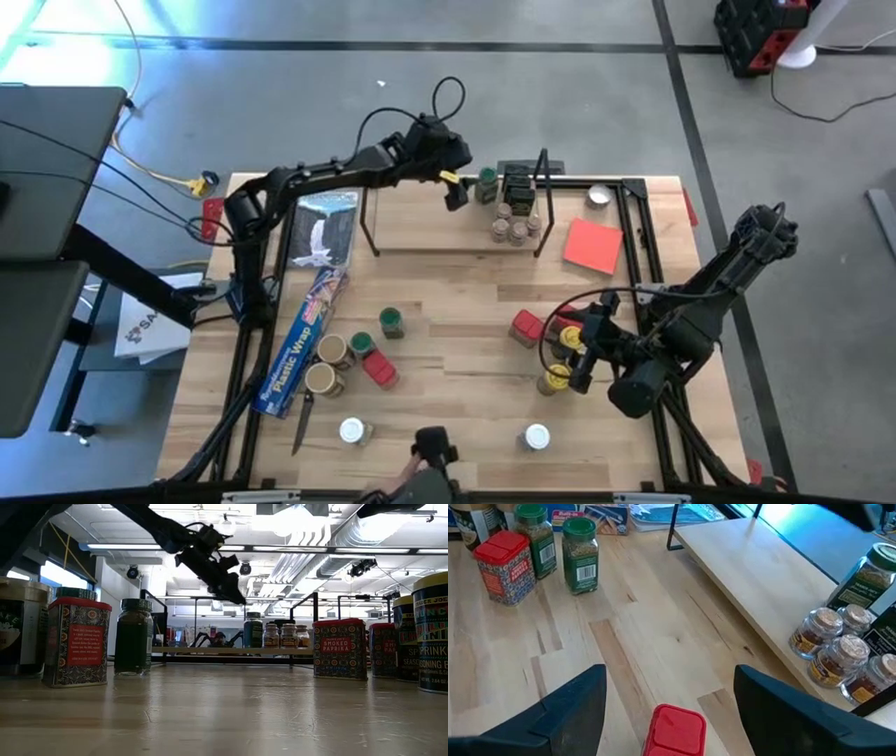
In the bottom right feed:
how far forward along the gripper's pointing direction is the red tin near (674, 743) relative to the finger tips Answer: roughly 9.7 cm
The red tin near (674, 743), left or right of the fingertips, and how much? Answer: right 1.4 cm
